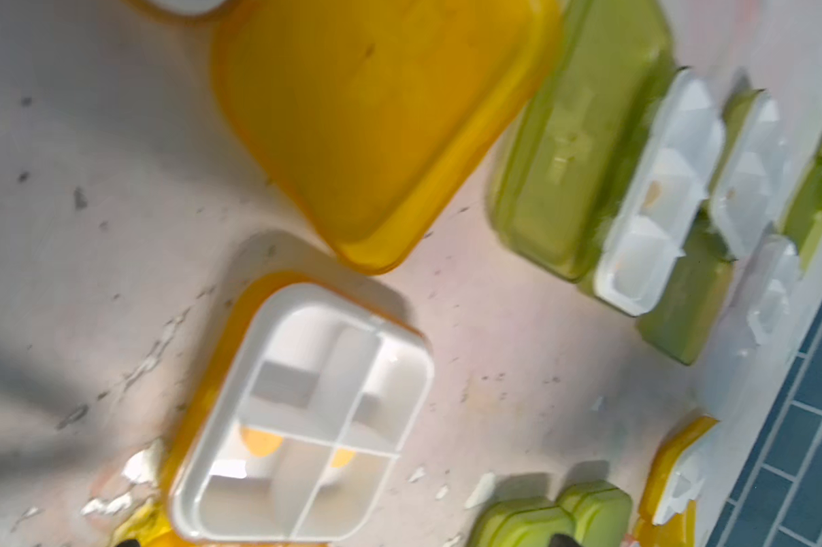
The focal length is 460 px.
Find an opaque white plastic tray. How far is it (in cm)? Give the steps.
Location: (284, 471)
Edges: (250, 541), (363, 309)
Span in the image = √((363 − 250)² + (541 − 309)²) = 258 px
Real span ≈ 7.1 cm
Depth = focal length × real span / span in the image = 460 × 7.1 / 258 = 12.7 cm
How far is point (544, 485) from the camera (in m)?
0.26
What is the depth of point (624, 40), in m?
0.17
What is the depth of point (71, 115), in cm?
8.6
